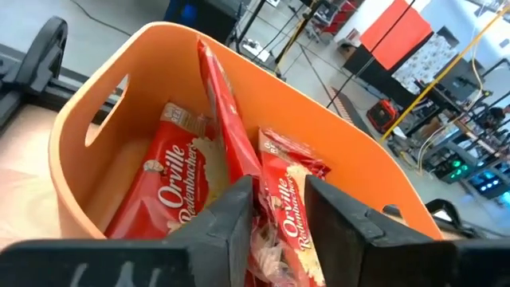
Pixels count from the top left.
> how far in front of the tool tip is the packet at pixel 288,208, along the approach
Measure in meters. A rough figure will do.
About 0.09 meters
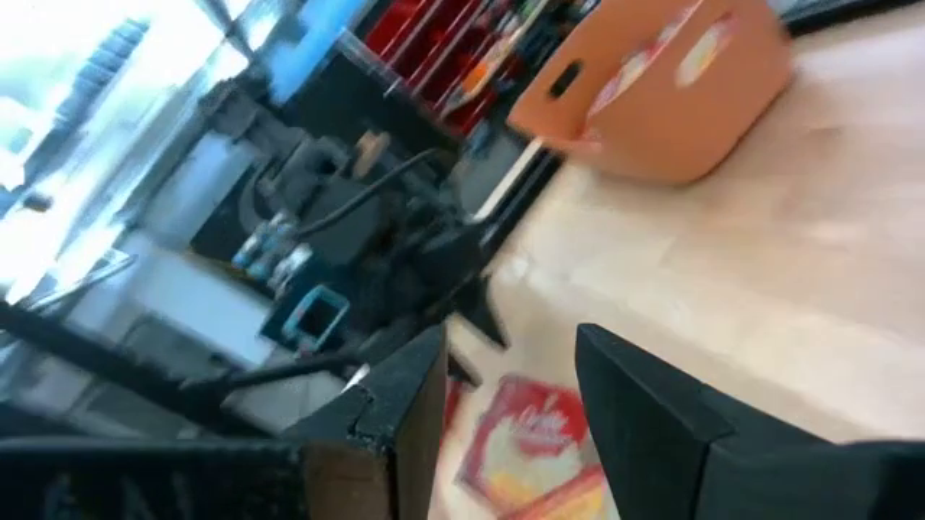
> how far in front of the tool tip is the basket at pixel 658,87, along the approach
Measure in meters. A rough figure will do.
About 0.28 meters
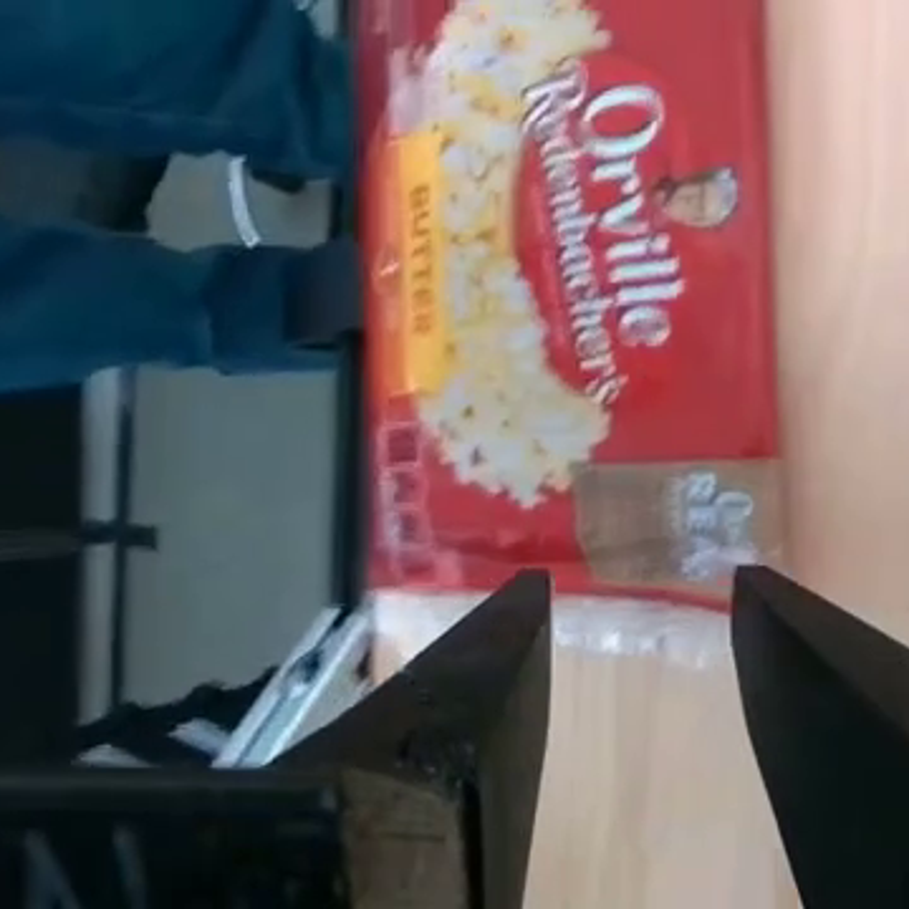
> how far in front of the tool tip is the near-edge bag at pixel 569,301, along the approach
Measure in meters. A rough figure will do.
About 0.08 meters
